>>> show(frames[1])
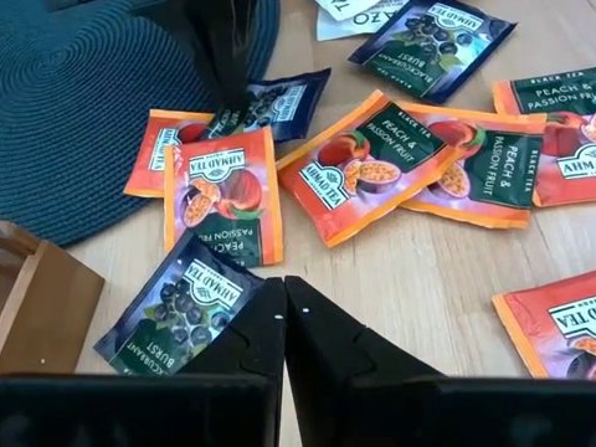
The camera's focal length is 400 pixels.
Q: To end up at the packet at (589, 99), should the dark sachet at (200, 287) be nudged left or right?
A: right
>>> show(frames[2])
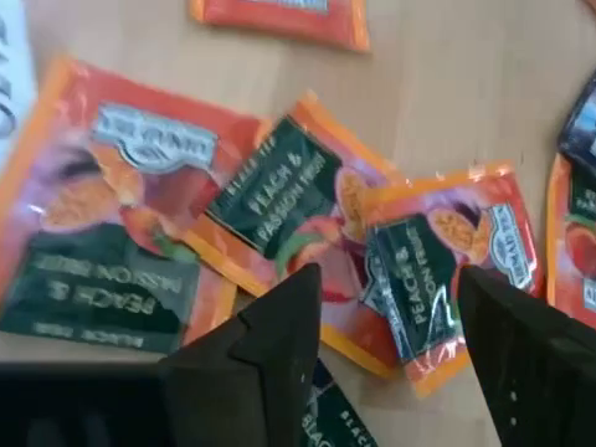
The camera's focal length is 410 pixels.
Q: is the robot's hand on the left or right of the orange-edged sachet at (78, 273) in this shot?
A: right
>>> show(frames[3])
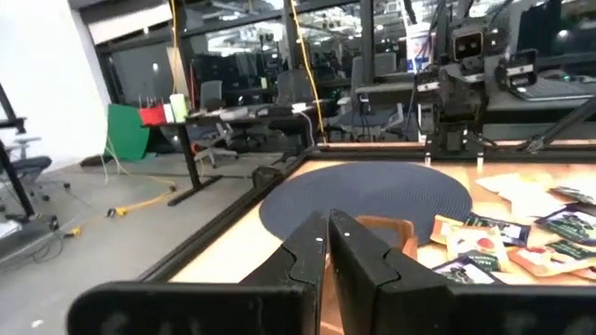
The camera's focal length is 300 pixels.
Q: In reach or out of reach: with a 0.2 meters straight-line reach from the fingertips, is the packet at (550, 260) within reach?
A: nope
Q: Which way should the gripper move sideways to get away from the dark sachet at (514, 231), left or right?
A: left
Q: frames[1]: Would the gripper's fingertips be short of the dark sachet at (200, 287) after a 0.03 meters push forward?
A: yep
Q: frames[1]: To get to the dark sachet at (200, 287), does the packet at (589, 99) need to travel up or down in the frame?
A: down
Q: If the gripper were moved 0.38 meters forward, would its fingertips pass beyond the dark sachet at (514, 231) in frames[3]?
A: yep
